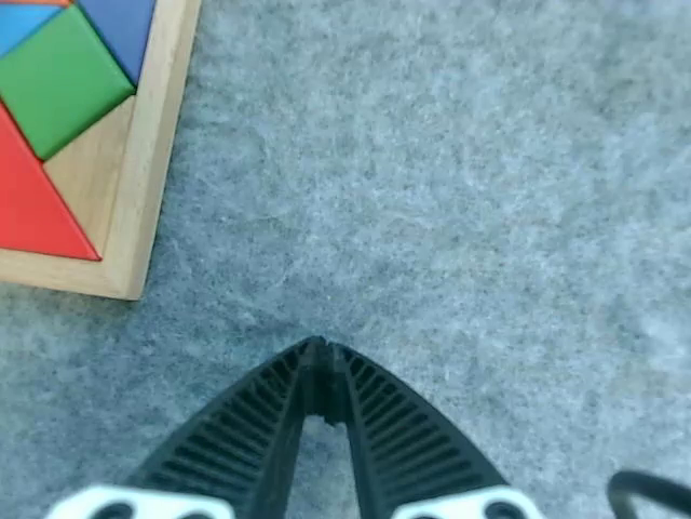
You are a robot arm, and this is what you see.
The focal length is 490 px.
Give me the depth of the green square at (58,80). Use a full sentence.
Judging by eye, the green square at (58,80) is 14.6 cm from the camera.

Give the depth of the red triangle at (27,205) relative to the camera. Use a full sentence.
Seen from the camera, the red triangle at (27,205) lies at a depth of 14.3 cm.

Is point (124,420) in excess of 8.6 cm from the lens?
yes

Tell me the distance between point (135,458) and the green square at (58,80). Use a full sentence.
A string stretched from point (135,458) to the green square at (58,80) would measure 11.3 cm.

Compute the norm of the vector from the red triangle at (27,205) to point (208,342). Tell me briefly.
Straight-line distance, the red triangle at (27,205) to point (208,342): 6.7 cm.

